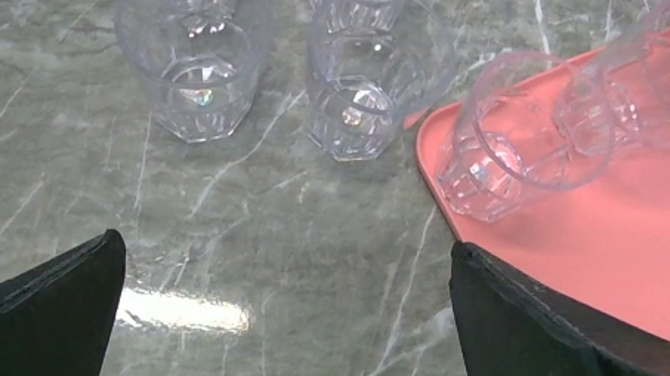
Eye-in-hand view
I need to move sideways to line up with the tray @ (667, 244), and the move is 0.254 m right.
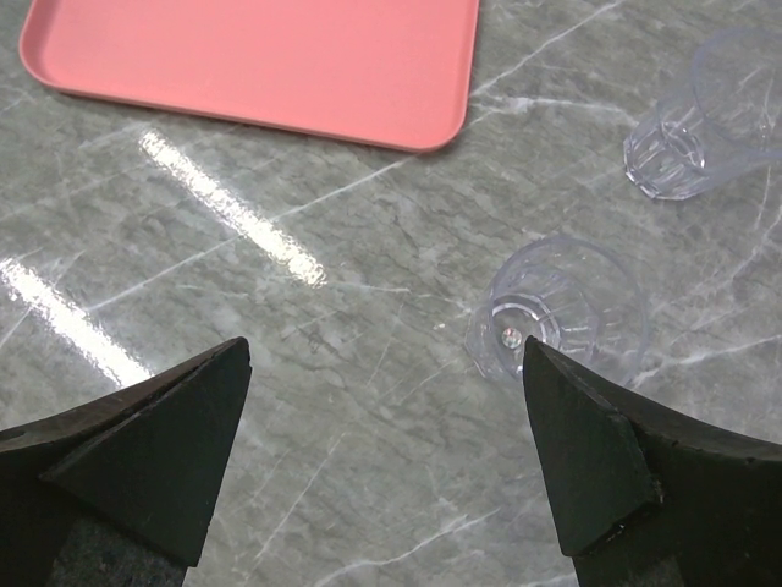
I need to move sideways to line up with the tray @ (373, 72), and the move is 0.017 m left.
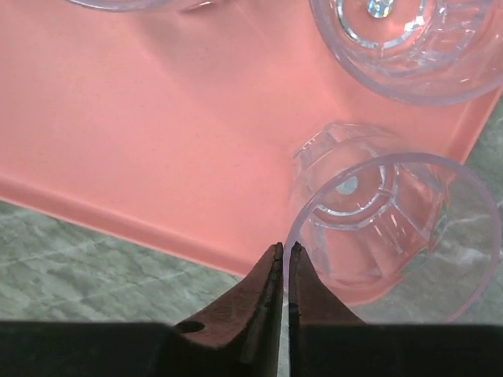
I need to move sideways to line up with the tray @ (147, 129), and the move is 0.080 m left.
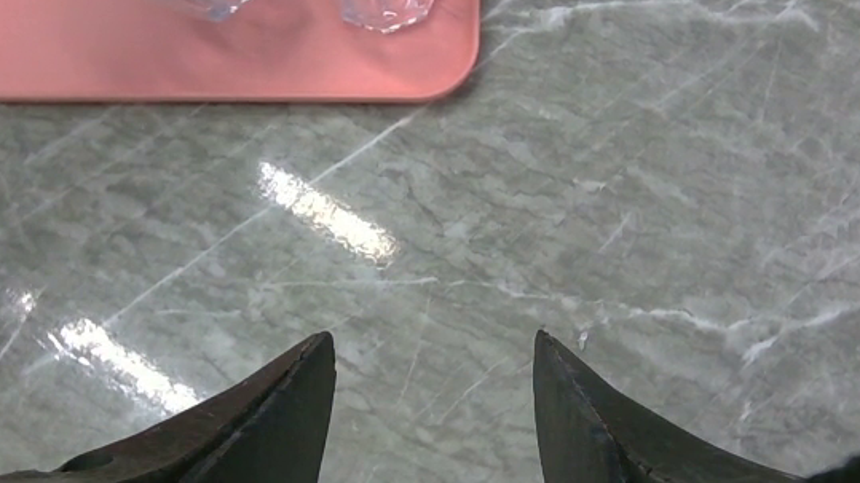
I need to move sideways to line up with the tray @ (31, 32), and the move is 0.244 m left.
